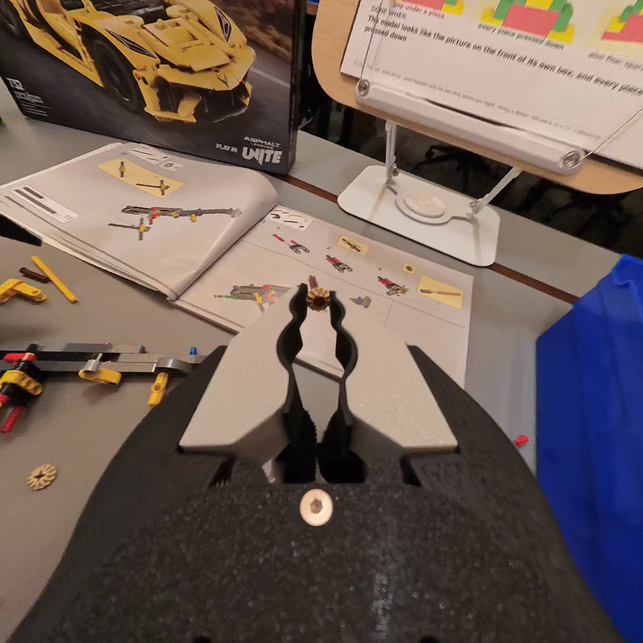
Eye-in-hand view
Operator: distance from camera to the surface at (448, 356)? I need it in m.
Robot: approx. 0.252 meters
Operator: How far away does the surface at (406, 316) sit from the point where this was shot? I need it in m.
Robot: approx. 0.273 meters
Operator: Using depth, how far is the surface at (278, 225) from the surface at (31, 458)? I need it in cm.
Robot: approx. 28.6 centimeters
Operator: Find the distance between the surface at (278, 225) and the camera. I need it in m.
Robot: approx. 0.326 meters
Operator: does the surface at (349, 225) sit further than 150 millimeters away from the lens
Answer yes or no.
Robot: yes
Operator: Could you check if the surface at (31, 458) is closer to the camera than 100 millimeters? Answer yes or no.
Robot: no
